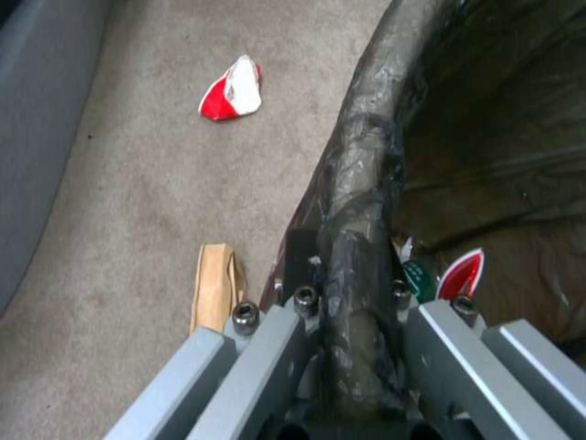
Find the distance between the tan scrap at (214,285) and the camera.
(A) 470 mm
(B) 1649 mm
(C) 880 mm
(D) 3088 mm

(A)

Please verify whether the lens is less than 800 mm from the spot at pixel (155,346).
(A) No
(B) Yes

(B)

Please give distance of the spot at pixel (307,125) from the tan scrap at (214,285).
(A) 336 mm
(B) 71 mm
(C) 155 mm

(A)

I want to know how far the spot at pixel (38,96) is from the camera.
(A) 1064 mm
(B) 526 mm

(B)

